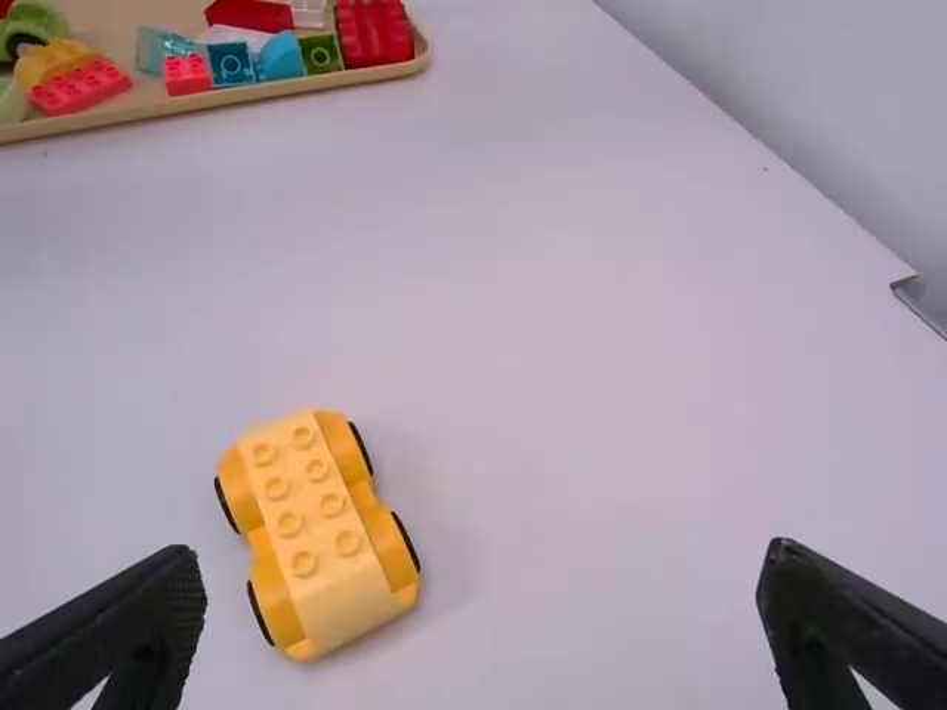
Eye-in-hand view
Operator: The dark wheel at (416, 568) — depth in centimetres? Answer in a sentence.
Robot: From the viewpoint of this photo, the dark wheel at (416, 568) is 22.4 cm away.
Operator: How much do the fingers need to go left or right to get in line with the dark wheel at (416, 568) in centimetres? Answer in a sentence.
Robot: The left-right offset of the dark wheel at (416, 568) with respect to the end effector is 2.4 cm left.
